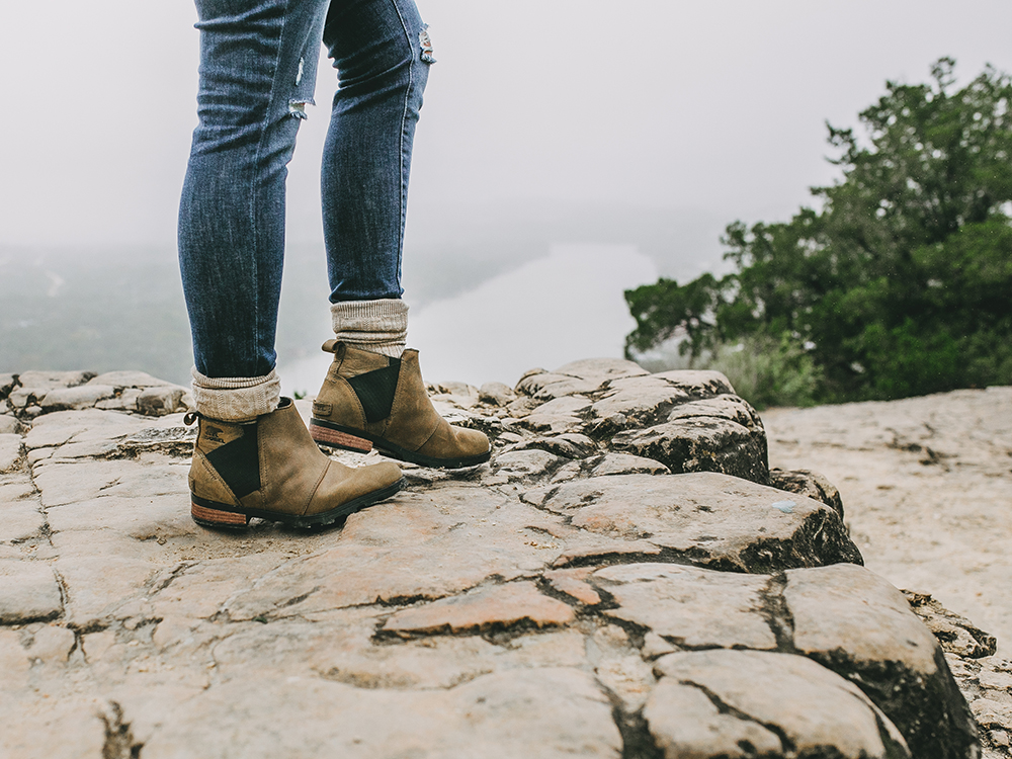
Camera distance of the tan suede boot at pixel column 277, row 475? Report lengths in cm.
100.5 centimeters

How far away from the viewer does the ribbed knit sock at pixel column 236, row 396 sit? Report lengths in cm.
95.7 centimeters

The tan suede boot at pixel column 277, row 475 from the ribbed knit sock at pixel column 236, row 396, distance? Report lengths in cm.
11.5 centimeters

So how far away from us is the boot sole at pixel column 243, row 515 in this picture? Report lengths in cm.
101.5 centimeters

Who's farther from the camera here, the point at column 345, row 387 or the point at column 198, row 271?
the point at column 345, row 387

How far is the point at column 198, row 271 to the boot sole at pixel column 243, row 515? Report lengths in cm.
31.0 centimeters

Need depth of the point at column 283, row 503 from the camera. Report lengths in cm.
101.0 centimeters

